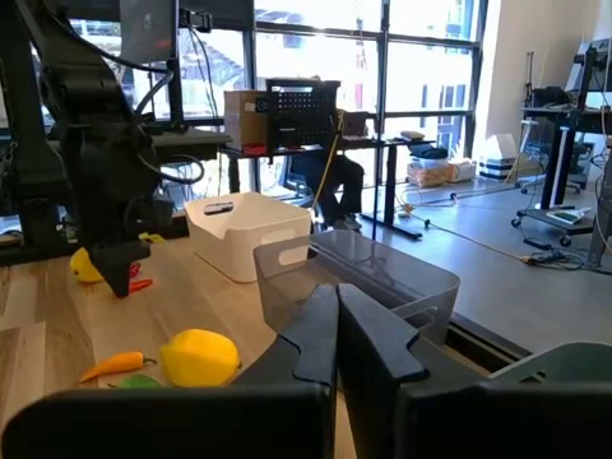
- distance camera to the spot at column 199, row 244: 0.65 m
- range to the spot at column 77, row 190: 0.45 m
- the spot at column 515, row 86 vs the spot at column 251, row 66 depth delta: 1.05 m
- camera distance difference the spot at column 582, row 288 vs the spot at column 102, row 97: 2.05 m
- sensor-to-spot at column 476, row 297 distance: 2.38 m
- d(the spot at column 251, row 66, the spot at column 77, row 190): 3.42 m
